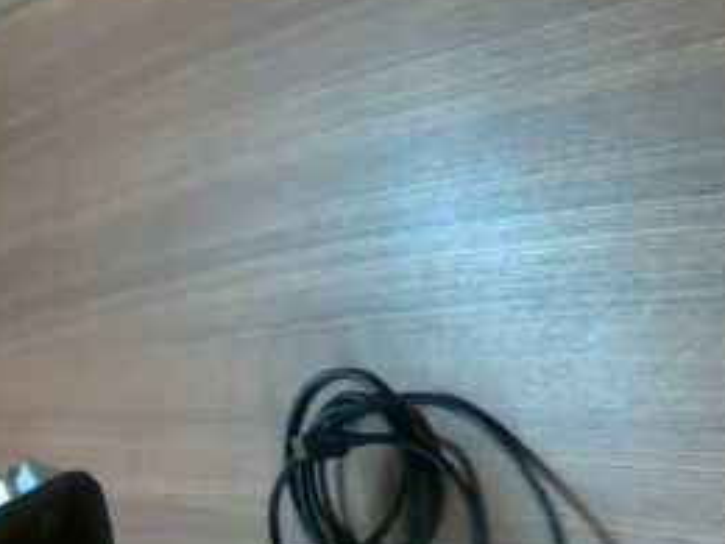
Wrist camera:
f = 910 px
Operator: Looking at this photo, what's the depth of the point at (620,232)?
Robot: ~39.4cm
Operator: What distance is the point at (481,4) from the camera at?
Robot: ~45.1cm
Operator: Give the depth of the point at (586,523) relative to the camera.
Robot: ~40.5cm
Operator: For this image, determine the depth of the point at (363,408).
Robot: ~49.4cm
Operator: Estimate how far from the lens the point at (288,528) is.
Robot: ~54.2cm
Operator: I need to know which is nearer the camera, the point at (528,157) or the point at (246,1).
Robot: the point at (528,157)
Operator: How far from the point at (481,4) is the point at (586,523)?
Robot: ~25.7cm
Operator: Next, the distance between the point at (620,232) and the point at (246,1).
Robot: ~30.7cm
